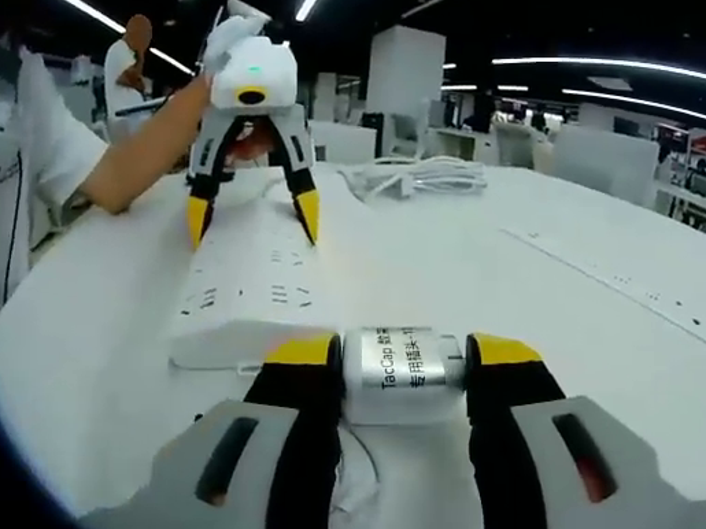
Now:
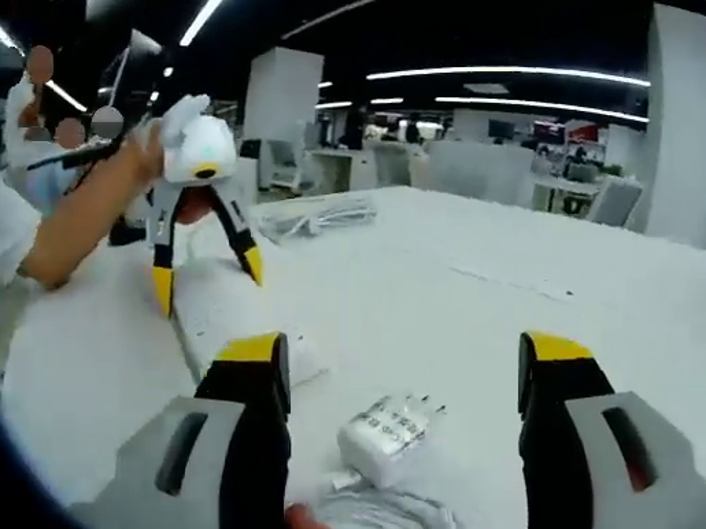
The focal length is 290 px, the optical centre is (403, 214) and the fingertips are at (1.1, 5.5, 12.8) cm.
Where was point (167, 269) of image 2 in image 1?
[204, 200]
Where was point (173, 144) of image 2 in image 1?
[216, 65]
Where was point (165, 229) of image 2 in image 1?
[210, 159]
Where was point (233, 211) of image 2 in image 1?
[292, 148]
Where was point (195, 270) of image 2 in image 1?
[243, 210]
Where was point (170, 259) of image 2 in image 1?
[213, 192]
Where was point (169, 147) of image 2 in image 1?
[213, 68]
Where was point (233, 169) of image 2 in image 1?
[291, 98]
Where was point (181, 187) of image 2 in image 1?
[232, 115]
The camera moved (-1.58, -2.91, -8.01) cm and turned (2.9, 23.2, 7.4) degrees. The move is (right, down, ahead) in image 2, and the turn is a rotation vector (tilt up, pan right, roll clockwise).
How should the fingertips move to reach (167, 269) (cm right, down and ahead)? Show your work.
Same point in image 1: (204, 200)
Lens distortion: too large to triangulate
Depth by eye ≈ 20.6 cm
Right of the camera ≈ -22.6 cm
Down from the camera ≈ 5.3 cm
Offset = (right, down, depth) - fingertips = (-22.6, 5.3, 20.6) - (1.1, 5.5, 12.8) = (-23.7, -0.2, 7.8) cm
Between the fingers? no
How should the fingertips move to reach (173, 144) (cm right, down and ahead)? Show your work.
Same point in image 1: (216, 65)
Lens distortion: noticeable, but triangulation still works here
Corrected for the turn = (216, 65) rotated by (-2.9, -23.2, -7.4) degrees = (-47, 59)
Shift in x = -47 - 173 = -220 px
Pixels from centre = -47 - 403 = -450 px
Depth = (focal length · move right - pixels from centre · move ahead) / shift = (290 · (-1.58) - (-450) · (-8.01)) / (-220) = (-458.2 - 3604.5) / (-220) = -4062.7 / (-220) = 18.5 cm
Right of the camera ≈ -19.7 cm
Down from the camera ≈ -6.0 cm
Offset = (right, down, depth) - fingertips = (-19.7, -6.0, 18.5) - (1.1, 5.5, 12.8) = (-20.8, -11.5, 5.7) cm
Between the fingers? no
